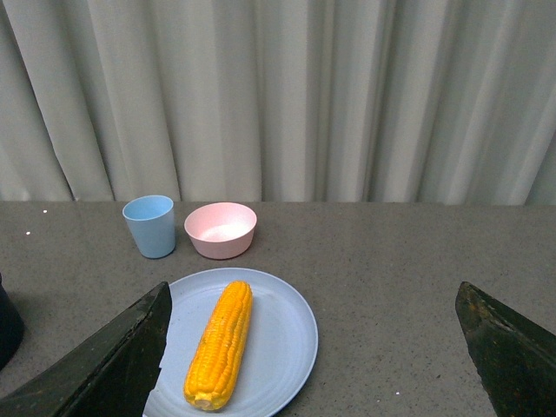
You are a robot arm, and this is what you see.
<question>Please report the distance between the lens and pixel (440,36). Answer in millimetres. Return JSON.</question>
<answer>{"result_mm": 563}</answer>
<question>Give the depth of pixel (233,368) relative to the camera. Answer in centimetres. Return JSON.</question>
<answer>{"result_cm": 34.4}</answer>
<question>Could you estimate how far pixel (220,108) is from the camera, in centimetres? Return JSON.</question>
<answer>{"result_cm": 61.1}</answer>
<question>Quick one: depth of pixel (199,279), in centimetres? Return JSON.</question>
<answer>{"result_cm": 48.1}</answer>
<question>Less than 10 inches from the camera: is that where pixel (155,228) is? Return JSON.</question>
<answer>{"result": false}</answer>
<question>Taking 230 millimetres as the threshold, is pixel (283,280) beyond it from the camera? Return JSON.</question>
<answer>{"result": true}</answer>
